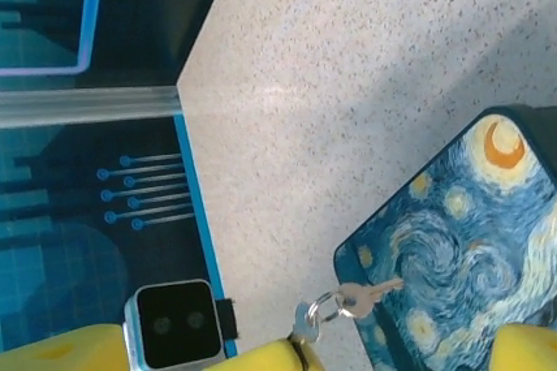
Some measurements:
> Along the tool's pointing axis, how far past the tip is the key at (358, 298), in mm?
74 mm more.
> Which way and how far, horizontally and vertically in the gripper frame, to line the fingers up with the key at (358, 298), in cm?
It's 1.9 cm right and 5.3 cm down.
